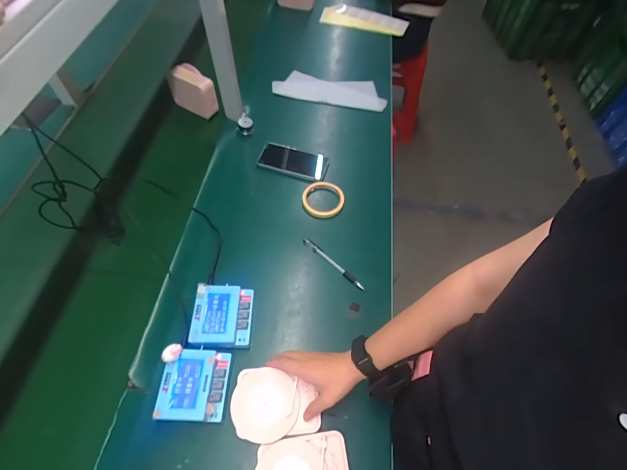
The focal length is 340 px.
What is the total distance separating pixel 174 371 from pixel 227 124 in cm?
67.0

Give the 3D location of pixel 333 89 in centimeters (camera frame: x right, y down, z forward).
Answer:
(5.9, -44.4, 102.8)

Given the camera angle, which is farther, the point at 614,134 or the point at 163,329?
the point at 614,134

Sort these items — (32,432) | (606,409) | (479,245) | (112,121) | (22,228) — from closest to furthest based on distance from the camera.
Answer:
1. (606,409)
2. (32,432)
3. (22,228)
4. (112,121)
5. (479,245)

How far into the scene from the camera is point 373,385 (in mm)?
477

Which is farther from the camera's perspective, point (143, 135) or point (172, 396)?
point (143, 135)

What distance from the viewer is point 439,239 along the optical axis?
173.9cm

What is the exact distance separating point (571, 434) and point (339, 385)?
1.078 ft

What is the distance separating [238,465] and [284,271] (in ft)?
1.094

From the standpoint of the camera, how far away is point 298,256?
27.80 inches

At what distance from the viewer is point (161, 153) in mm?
997

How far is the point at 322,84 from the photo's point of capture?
3.314ft

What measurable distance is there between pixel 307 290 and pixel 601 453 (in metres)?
0.515

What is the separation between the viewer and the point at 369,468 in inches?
19.90

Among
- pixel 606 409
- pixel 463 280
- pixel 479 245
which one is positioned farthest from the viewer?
pixel 479 245

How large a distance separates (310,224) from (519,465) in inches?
22.62

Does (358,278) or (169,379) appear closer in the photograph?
(169,379)

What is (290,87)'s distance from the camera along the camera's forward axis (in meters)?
1.021

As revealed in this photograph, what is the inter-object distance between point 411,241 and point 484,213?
0.387 m

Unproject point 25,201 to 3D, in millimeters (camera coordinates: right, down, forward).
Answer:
(-548, -63, 642)

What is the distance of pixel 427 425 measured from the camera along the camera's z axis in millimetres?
387

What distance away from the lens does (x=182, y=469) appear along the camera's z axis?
0.506 m

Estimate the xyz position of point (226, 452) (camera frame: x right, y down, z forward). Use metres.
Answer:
(-0.134, 0.337, 0.523)
